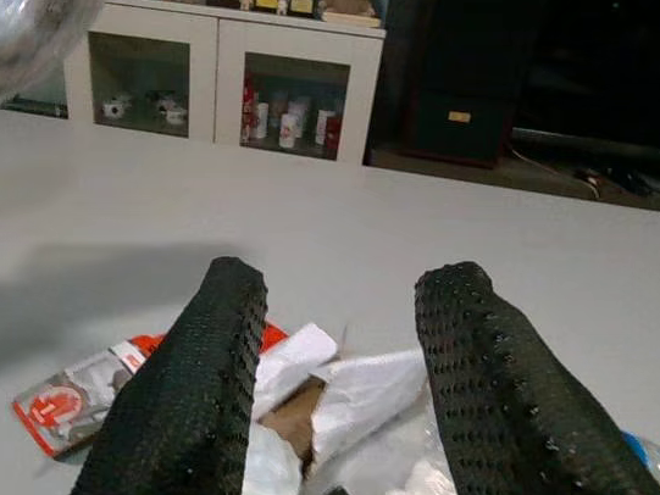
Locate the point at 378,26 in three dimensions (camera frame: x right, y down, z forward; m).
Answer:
(0.101, -0.467, 1.037)

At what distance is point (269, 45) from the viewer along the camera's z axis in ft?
3.376

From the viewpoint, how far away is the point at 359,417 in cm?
22.1

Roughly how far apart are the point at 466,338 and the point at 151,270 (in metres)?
0.337

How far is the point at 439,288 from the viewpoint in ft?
0.311

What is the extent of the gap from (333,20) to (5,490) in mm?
1034

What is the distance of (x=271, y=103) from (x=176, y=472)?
3.817 ft

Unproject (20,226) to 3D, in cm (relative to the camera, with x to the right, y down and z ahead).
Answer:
(-26.7, -1.8, 41.0)

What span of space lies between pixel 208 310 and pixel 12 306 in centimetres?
30.0

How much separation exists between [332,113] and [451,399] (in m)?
1.109

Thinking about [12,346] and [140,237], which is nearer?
[12,346]

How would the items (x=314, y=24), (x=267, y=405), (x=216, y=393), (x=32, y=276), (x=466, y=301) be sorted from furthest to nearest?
1. (x=314, y=24)
2. (x=32, y=276)
3. (x=267, y=405)
4. (x=466, y=301)
5. (x=216, y=393)

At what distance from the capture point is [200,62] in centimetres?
104.9

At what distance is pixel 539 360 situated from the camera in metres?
0.068

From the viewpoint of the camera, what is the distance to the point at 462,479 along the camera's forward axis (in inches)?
3.11

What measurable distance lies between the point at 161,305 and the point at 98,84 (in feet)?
3.216

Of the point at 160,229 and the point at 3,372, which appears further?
the point at 160,229

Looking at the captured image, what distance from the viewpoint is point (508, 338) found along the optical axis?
0.238 feet

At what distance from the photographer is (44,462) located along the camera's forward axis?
0.214 m

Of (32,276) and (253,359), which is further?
(32,276)

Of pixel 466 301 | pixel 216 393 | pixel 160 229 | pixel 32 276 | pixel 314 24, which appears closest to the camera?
pixel 216 393

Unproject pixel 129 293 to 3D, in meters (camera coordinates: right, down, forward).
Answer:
(-0.142, 0.032, 0.342)

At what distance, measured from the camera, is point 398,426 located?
25.5 centimetres
